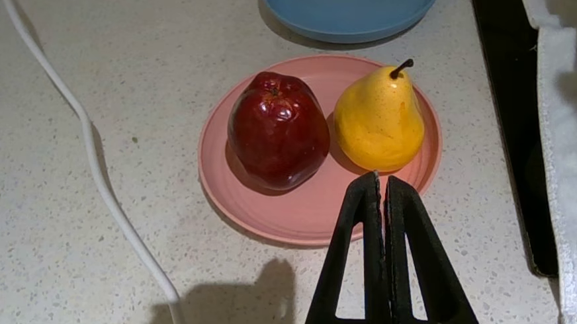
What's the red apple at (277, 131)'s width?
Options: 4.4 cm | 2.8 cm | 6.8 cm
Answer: 6.8 cm
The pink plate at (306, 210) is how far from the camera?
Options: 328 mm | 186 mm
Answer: 328 mm
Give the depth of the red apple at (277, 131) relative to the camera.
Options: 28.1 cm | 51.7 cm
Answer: 28.1 cm
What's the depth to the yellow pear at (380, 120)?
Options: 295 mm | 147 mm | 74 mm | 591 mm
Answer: 295 mm
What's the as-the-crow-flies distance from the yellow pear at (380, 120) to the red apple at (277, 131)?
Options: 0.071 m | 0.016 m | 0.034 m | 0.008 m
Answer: 0.071 m
